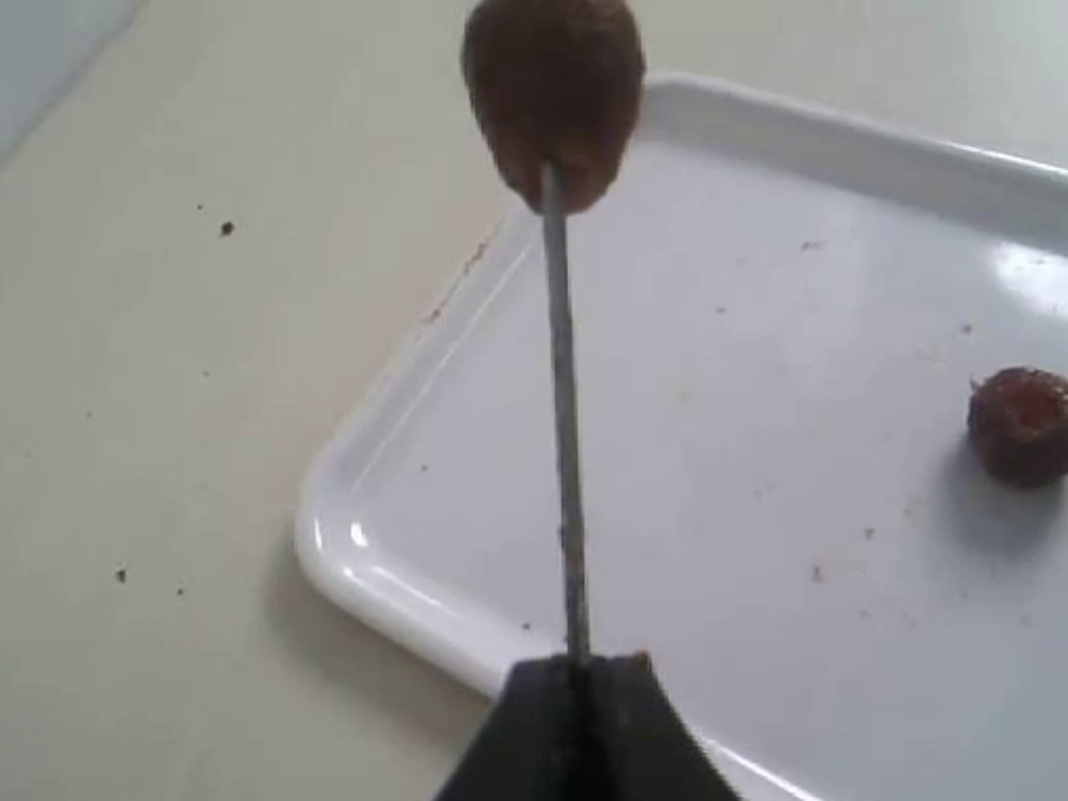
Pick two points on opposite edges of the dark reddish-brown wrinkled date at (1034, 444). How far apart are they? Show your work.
True size ~ 2.6 cm
Endpoints: (1034, 371), (1034, 486)
Size in the image = 486 - 371 = 115 px
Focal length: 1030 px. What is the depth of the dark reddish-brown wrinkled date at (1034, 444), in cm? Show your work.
Depth = focal length * true size / size in the image = 1030 * 2.6 / 115 = 23.3 cm
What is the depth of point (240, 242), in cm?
34.2
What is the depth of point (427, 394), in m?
0.294
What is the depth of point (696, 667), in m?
0.240
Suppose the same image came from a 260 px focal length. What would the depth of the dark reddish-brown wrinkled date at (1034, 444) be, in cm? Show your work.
Depth = focal length * true size / size in the image = 260 * 2.6 / 115 = 5.9 cm
